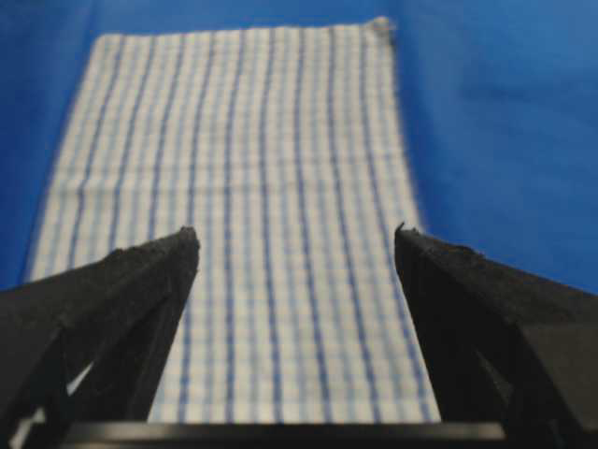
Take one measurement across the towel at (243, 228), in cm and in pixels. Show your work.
Real span ≈ 25.3 cm
Opposite edges: (34, 241), (418, 219)
Apparent span = sqrt((418 - 34)^2 + (241 - 219)^2) = 385 px
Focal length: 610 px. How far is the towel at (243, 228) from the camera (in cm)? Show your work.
Distance = focal length * real span / apparent span = 610 * 25.3 / 385 = 40.1 cm
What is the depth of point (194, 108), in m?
0.469
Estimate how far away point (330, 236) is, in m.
0.400
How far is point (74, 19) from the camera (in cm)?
52.5
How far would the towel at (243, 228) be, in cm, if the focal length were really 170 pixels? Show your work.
Distance = focal length * real span / apparent span = 170 * 25.3 / 385 = 11.2 cm
